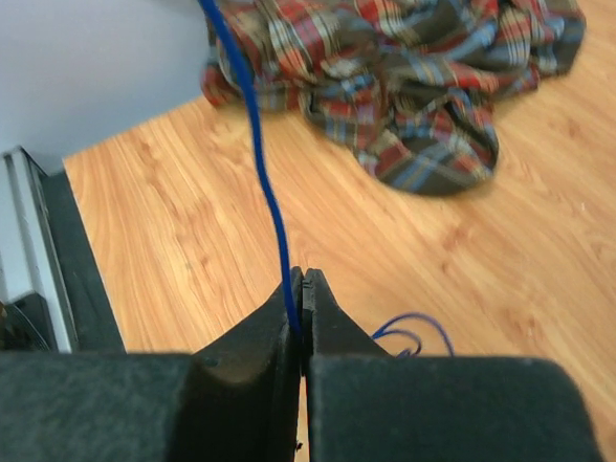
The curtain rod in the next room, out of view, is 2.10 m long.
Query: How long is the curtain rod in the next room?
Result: 2.10 m
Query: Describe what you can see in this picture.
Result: A dark gripper with a blue cable running in front of it is over a light wooden surface, with a rumpled plaid cloth near the top and a small loop of blue cord near the gripper.
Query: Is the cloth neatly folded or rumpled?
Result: The cloth is rumpled.
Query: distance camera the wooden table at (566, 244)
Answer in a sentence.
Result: The distance between the lens and the wooden table at (566, 244) is 368 mm.
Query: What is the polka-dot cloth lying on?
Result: The cloth is plaid, not polka-dot; it's on a wooden surface.
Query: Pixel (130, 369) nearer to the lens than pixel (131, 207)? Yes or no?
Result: yes
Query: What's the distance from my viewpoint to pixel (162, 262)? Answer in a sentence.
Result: The distance from the camera to pixel (162, 262) comes out to 412 mm.
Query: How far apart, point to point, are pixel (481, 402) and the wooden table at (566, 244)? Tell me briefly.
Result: Straight-line distance, pixel (481, 402) to the wooden table at (566, 244): 394 mm.
